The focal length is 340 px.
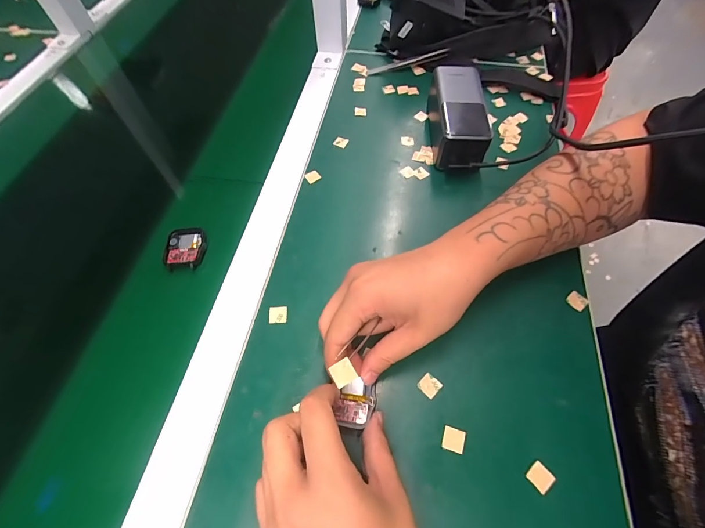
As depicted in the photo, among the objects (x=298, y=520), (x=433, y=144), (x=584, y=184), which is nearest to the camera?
(x=298, y=520)

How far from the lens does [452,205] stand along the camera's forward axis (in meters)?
0.372

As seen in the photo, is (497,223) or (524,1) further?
(524,1)

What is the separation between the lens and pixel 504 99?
0.461m

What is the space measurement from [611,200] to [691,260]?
0.235 ft

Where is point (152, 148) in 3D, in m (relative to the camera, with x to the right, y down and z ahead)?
(-0.460, -0.265, 0.772)

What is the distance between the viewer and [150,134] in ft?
2.456

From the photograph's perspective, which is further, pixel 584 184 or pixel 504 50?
pixel 504 50

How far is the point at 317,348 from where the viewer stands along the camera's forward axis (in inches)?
11.46

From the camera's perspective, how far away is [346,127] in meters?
0.432

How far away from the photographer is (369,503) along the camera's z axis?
17.8 cm

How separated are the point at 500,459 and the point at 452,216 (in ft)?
0.745

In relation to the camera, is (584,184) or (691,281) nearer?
(691,281)

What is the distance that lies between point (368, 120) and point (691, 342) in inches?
15.11

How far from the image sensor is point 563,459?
0.248m

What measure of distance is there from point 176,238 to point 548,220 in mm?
348

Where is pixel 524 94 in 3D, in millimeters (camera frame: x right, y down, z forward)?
(237, -234, 464)

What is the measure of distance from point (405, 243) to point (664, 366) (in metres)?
0.215

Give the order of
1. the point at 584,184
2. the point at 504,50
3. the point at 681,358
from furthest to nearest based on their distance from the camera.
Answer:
1. the point at 504,50
2. the point at 584,184
3. the point at 681,358

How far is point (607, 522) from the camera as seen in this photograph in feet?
0.758

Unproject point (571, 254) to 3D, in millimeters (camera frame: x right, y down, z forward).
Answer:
(205, -9, 314)

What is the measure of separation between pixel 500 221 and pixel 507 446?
170 mm

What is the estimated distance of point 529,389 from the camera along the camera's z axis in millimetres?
273
